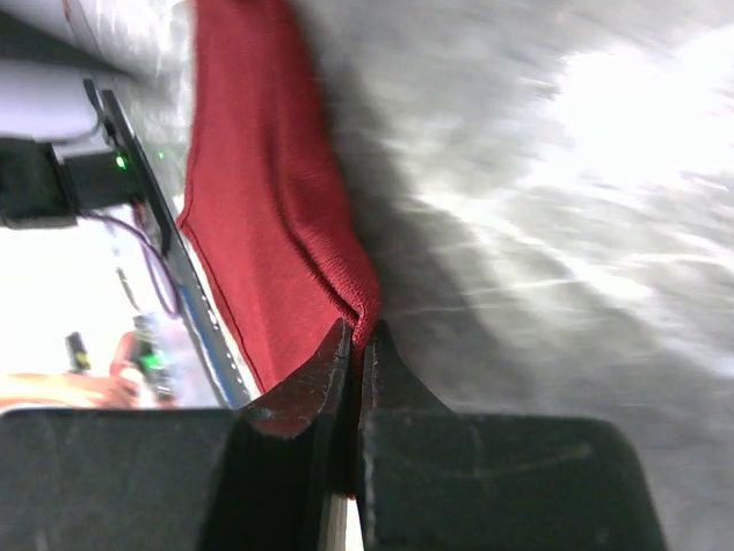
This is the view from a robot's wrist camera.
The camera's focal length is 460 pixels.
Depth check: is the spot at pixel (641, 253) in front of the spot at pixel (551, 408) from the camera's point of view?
Yes.
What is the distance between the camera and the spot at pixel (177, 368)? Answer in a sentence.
The camera is 28.4 inches from the spot at pixel (177, 368).
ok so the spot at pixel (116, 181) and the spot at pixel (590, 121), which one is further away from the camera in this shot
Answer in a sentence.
My answer is the spot at pixel (116, 181).
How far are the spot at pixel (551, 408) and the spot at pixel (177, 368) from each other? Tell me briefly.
About 27.6 inches.
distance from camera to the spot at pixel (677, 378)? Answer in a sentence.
The depth is 3.7 inches.
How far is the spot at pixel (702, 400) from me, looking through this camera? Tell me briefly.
Roughly 3.6 inches.
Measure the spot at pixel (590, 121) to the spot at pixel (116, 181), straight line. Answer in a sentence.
The distance is about 20.0 inches.
